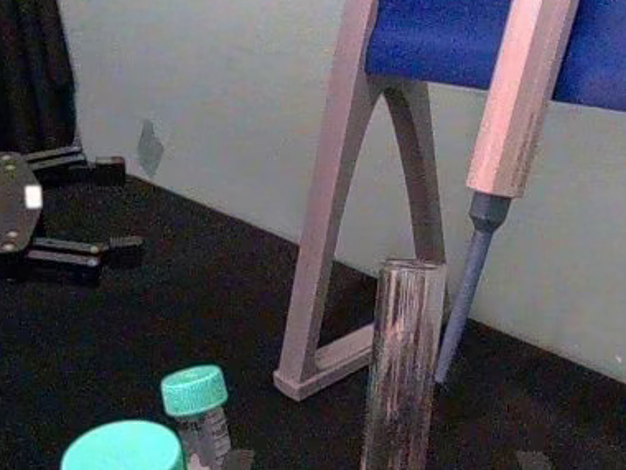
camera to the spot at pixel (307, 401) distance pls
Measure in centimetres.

41.9 cm

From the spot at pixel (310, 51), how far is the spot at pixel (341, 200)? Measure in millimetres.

244 mm

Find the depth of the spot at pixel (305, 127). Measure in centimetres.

62.1 cm

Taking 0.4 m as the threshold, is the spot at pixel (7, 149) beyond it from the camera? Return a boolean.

True

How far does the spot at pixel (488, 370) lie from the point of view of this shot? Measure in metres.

0.445 m

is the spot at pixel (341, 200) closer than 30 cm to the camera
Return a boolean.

False

